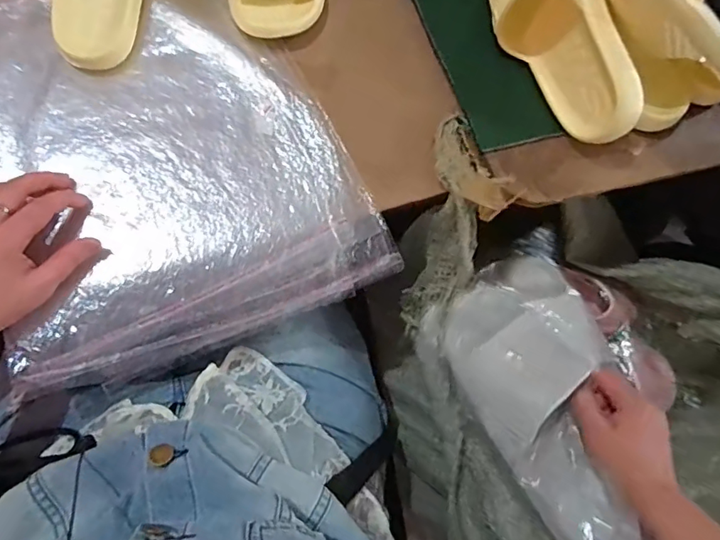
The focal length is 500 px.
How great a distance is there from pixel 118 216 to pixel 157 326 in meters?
0.104

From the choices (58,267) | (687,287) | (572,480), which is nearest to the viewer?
(58,267)

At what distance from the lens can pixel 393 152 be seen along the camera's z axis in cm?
50.3

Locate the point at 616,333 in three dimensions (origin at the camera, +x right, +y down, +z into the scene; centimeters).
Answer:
(33.1, 7.8, 73.7)

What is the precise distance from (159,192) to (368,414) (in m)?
0.318

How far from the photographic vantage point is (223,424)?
1.432 ft

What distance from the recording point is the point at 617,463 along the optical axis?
51.2 centimetres

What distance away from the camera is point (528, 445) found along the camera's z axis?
523 millimetres

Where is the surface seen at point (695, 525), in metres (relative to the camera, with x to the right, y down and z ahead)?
(0.254, 0.194, 0.456)

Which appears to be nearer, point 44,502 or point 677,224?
point 44,502

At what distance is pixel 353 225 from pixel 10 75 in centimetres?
35.2

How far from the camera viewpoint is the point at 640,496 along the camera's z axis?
491 millimetres

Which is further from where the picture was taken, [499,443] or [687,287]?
[687,287]

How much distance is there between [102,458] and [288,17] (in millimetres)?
445

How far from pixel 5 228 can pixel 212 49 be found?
26.5 centimetres

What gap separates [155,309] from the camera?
16.61 inches

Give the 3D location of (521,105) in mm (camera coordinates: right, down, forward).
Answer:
(178, -191, 589)

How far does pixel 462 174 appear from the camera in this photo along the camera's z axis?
0.494m

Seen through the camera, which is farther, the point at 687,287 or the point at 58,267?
the point at 687,287

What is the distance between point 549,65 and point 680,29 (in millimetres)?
108

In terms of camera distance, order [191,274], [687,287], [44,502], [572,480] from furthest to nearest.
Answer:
[687,287]
[572,480]
[191,274]
[44,502]

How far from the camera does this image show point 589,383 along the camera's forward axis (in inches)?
21.60

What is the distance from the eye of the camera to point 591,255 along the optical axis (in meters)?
0.754
